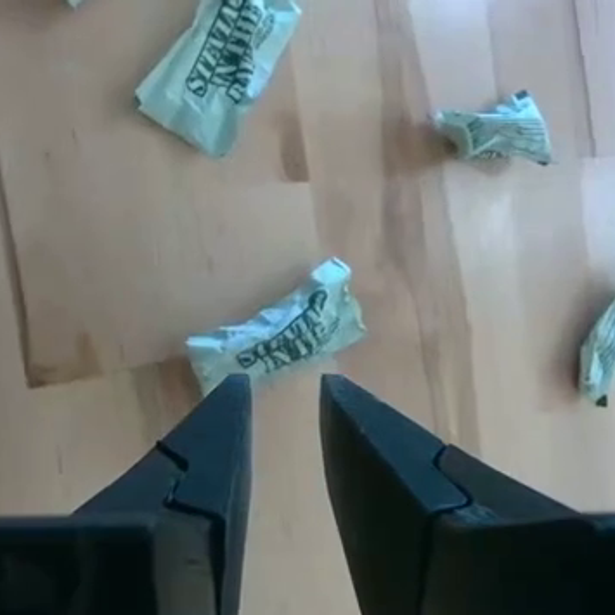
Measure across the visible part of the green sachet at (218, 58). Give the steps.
Real size ≈ 2.5 cm
Edge pixels: (183, 36), (264, 86)
Size in the image = sqrt((264 - 183)^2 + (86 - 36)^2) = 95 px
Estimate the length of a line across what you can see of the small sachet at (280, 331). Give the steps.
Real size ≈ 5.0 cm
Edge pixels: (197, 373), (352, 296)
Size in the image = sqrt((352 - 197)^2 + (373 - 296)^2) = 173 px
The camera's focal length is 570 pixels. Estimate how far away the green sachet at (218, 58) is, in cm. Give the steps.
Depth = focal length * real size / size in the image = 570 * 2.5 / 95 = 15.0 cm
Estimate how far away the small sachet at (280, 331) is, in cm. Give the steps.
Depth = focal length * real size / size in the image = 570 * 5.0 / 173 = 16.5 cm
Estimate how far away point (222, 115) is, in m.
0.152
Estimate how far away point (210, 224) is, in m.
0.157
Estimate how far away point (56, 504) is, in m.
0.137
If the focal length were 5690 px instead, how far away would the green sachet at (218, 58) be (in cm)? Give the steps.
Depth = focal length * real size / size in the image = 5690 * 2.5 / 95 = 149.7 cm
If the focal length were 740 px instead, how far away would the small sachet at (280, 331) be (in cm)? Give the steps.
Depth = focal length * real size / size in the image = 740 * 5.0 / 173 = 21.4 cm
